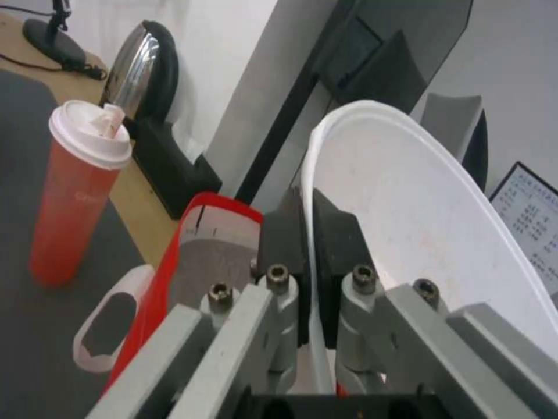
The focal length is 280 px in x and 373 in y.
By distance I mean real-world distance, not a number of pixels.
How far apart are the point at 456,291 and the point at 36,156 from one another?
684 mm

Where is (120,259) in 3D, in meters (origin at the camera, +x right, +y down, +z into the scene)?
(-0.288, 0.071, 0.508)

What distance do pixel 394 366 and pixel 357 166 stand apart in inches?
5.46

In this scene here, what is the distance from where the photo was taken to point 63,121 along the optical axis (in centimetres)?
33.8

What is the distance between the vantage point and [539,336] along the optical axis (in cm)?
18.9

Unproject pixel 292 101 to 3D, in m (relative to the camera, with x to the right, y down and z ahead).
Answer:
(0.036, -0.221, 0.787)

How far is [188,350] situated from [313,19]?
0.866m

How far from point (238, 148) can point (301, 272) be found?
2.676 ft

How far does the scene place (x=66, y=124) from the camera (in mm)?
335

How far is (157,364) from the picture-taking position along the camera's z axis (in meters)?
0.066

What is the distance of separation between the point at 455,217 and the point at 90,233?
1.473ft

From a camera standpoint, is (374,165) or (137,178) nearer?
(374,165)

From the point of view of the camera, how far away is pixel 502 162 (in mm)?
1989

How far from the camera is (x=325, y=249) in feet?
0.325

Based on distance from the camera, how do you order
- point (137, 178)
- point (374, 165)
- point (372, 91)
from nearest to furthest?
1. point (374, 165)
2. point (137, 178)
3. point (372, 91)

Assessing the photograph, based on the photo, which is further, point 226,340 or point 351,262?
point 351,262

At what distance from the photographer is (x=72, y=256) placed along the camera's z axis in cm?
39.6

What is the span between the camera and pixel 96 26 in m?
1.080

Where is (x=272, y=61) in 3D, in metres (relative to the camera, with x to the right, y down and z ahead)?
(-0.019, -0.309, 0.800)

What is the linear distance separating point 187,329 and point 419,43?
3.697 feet

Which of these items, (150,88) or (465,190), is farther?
(150,88)

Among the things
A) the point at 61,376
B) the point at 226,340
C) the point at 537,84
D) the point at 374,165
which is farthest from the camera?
the point at 537,84

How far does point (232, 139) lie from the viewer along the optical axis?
84.4 cm
